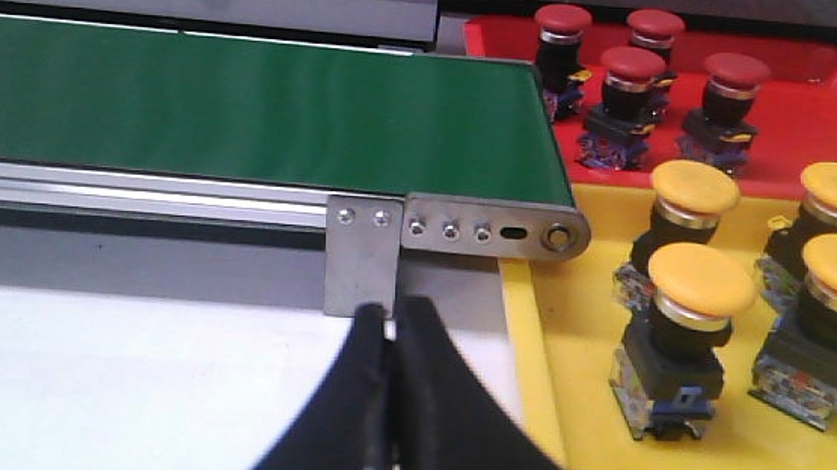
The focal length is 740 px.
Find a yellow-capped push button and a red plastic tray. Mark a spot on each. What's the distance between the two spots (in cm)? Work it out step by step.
Yellow-capped push button: at (699, 279), depth ≈ 27.0 cm
Red plastic tray: at (812, 113), depth ≈ 57.6 cm
Gap across the image ≈ 22.7 cm
Depth gap = 57.6 − 27.0 = 30.6 cm
Straight-line distance = √(gap across the image² + depth gap²) = √(22.7² + 30.6²) = 38.1 cm
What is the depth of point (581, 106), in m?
0.556
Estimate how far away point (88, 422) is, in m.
0.292
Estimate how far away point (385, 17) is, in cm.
62.9
